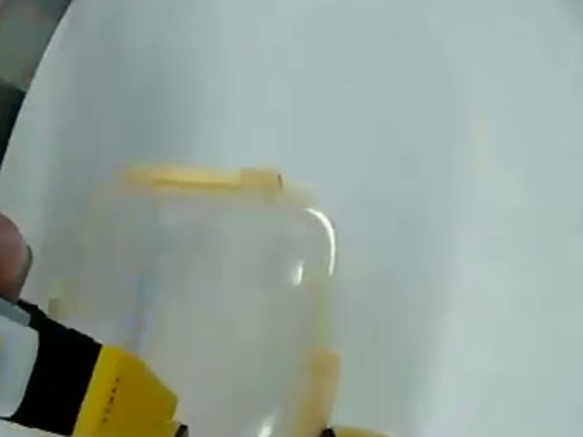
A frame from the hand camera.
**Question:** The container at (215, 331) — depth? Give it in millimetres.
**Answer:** Around 188 mm.

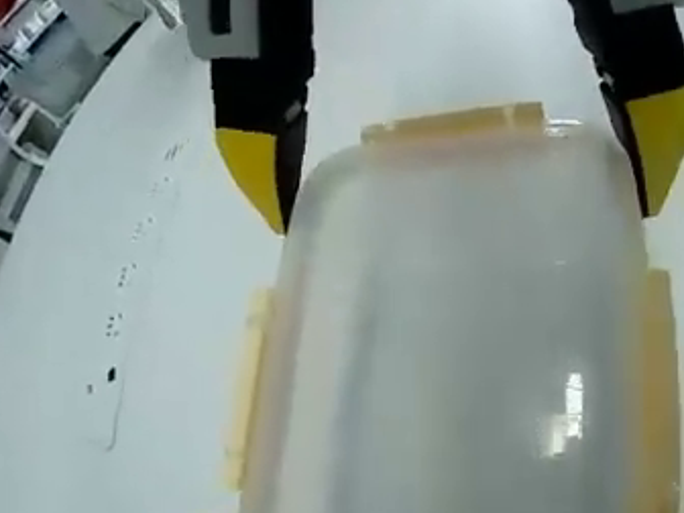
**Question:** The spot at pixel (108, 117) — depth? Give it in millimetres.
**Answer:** Around 607 mm.

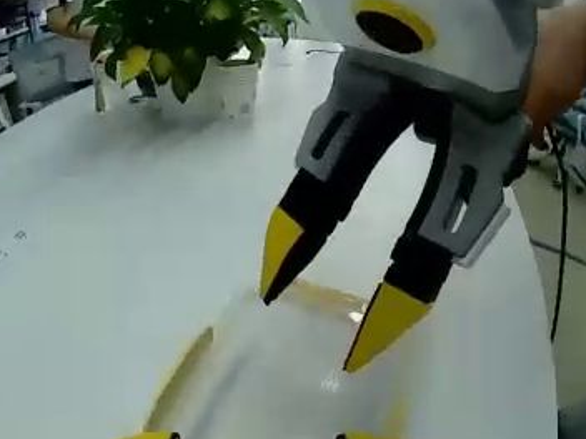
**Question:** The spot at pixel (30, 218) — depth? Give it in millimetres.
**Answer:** Around 378 mm.

